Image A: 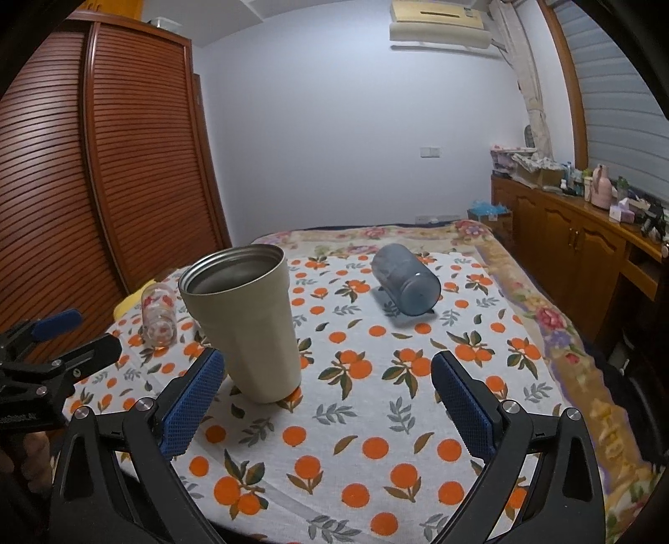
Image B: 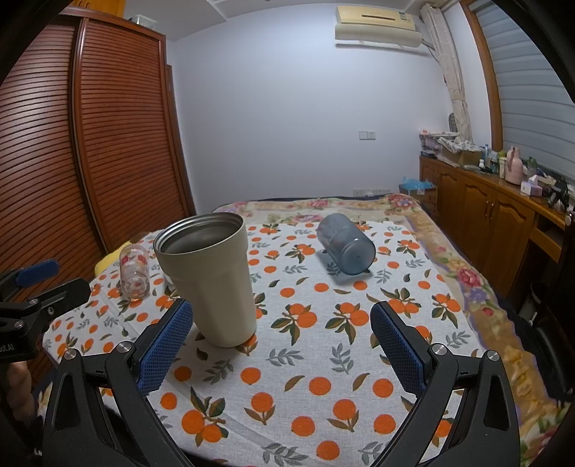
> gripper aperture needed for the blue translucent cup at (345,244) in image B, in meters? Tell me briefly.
The blue translucent cup at (345,244) in image B measures 0.061 m across.
